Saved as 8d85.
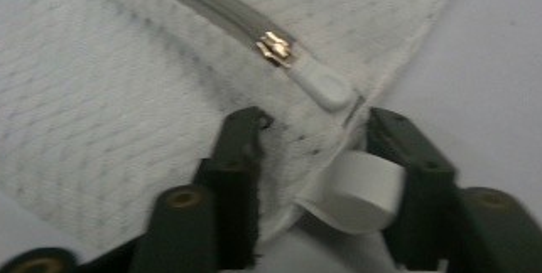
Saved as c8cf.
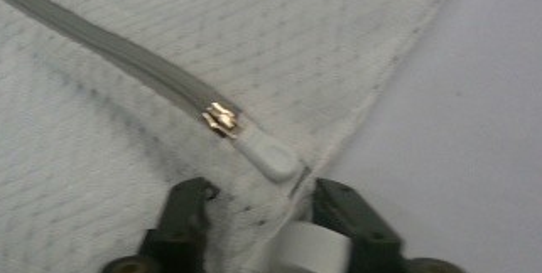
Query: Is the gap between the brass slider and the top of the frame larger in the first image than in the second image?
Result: no
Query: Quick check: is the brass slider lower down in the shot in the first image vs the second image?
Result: no
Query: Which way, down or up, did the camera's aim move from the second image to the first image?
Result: down
